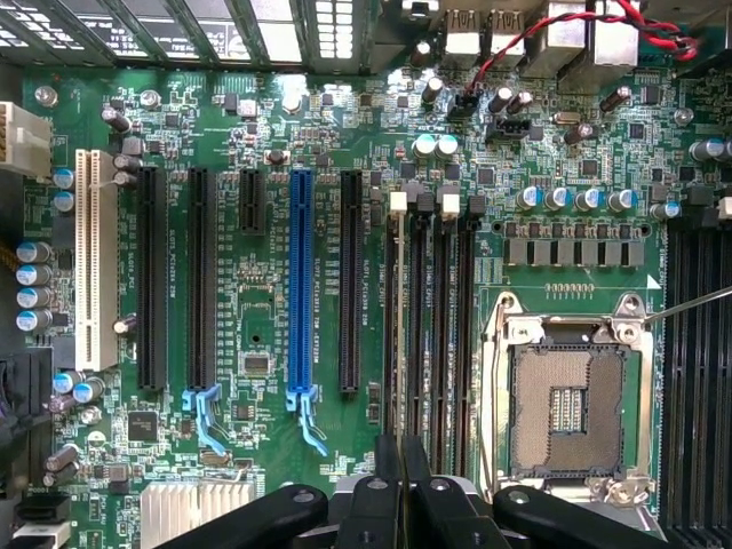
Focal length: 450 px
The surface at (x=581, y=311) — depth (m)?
approximately 0.199 meters
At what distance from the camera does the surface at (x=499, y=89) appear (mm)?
approximately 194 millimeters
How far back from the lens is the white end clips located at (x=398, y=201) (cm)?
approximately 17.7 centimeters
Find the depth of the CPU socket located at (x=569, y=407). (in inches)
approximately 7.8 inches
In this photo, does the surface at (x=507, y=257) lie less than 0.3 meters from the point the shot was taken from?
yes
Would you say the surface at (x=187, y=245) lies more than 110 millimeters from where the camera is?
yes
